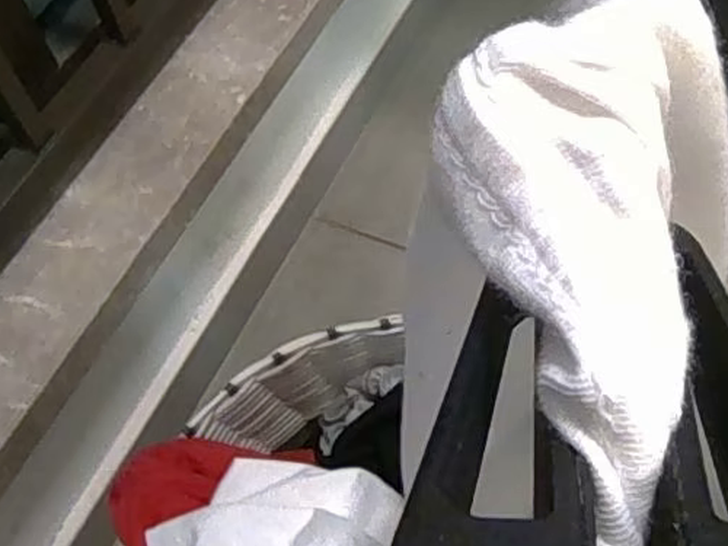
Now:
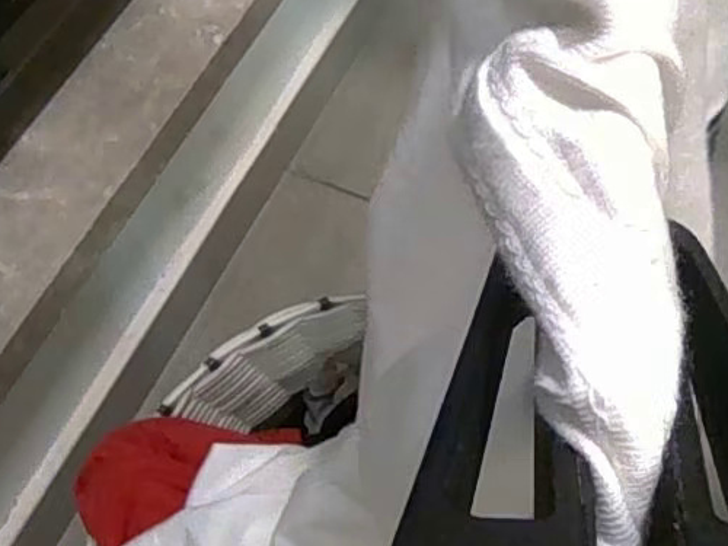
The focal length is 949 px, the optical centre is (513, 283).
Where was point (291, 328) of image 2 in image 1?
[303, 356]
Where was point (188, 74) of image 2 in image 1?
[214, 131]
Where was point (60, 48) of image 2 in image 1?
[99, 111]
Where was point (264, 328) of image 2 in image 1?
[277, 356]
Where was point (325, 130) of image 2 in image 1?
[346, 178]
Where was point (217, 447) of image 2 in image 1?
[237, 462]
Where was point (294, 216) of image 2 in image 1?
[318, 259]
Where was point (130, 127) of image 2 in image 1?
[162, 180]
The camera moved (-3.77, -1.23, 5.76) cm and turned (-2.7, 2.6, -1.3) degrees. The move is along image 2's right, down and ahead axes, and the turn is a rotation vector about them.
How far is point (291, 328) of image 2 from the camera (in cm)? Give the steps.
Same point in image 1: (303, 356)
Lens distortion: small
With the camera's turn undone = (303, 356) rotated by (2.7, -2.6, 1.3) degrees = (257, 306)
Parallax in x = 257 - 291 = -34 px
Pixels from centre = 257 - 513 = -256 px
Depth = (focal length * move right - pixels from centre * move ahead) / parallax = (949 * (-3.77) - (-256) * 5.76) / (-34) = (-3577.73 - (-1474.56)) / (-34) = -2103.17 / (-34) = 61.9 cm
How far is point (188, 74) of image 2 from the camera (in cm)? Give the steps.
Same point in image 1: (214, 131)
Lens distortion: small
With the camera's turn undone = (214, 131) rotated by (2.7, -2.6, 1.3) degrees = (167, 75)
Parallax in x = 167 - 188 = -21 px
Pixels from centre = 167 - 513 = -346 px
Depth = (focal length * move right - pixels from centre * move ahead) / parallax = (949 * (-3.77) - (-346) * 5.76) / (-21) = (-3577.73 - (-1992.96)) / (-21) = -1584.77 / (-21) = 75.5 cm
